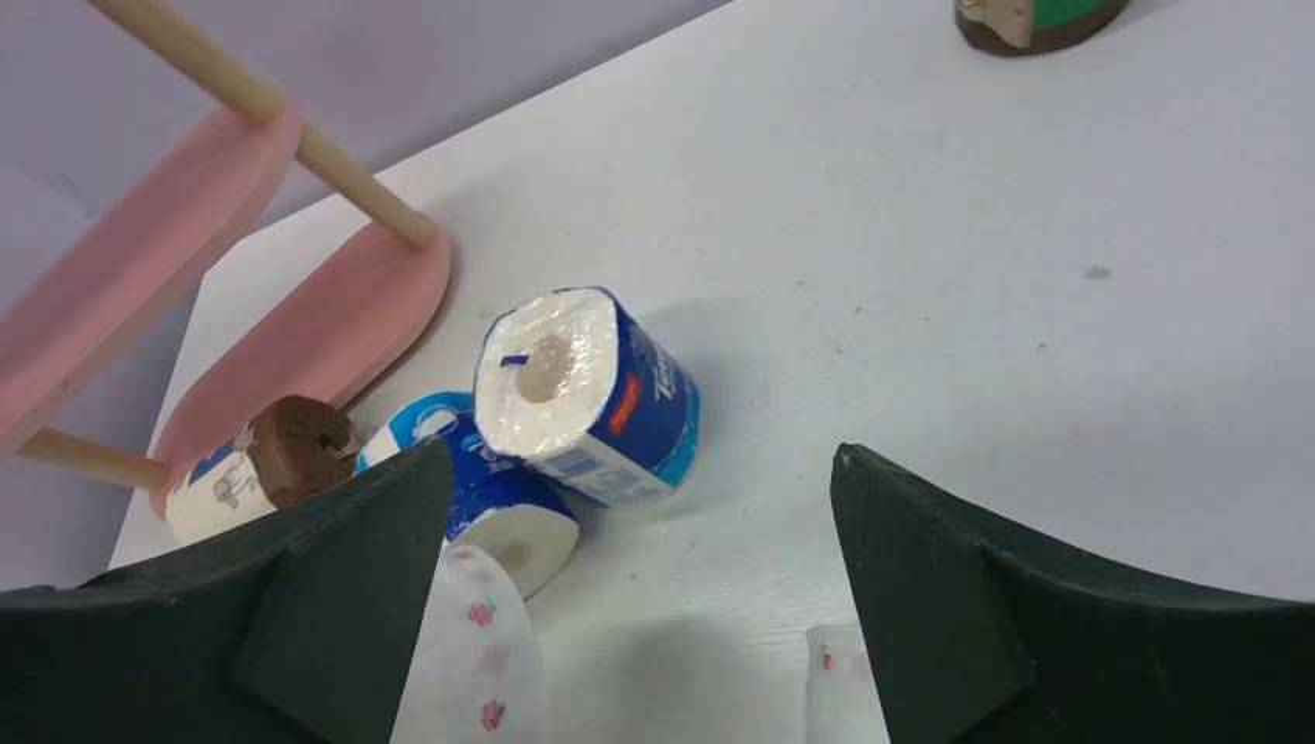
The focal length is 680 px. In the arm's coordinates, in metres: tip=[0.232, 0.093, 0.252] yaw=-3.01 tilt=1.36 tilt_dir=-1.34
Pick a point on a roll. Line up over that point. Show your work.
Roll: at (586, 396)
Where the gripper would land: (863, 601)
Offset right in the picture ≈ -0.110 m
Offset up in the picture ≈ 0.098 m
Picture right, in the arm's axes = (cos(yaw), sin(yaw)) = (cos(-3.01), sin(-3.01)) = (-0.991, -0.131)
Picture up, in the arm's axes = (-sin(yaw), cos(yaw)) = (0.131, -0.991)
Move = offset right * picture right + offset up * picture up = -0.110 * (-0.991, -0.131) + 0.098 * (0.131, -0.991) = (0.122, -0.083) m
New position = tip + move = (0.232, 0.093) + (0.122, -0.083) = (0.354, 0.010) m
Distance to move = sqrt(0.122^2 + (-0.083)^2) = 0.148 m
Lined up to begin with (within 0.02 m)? 0.148 >= 0.02, so no
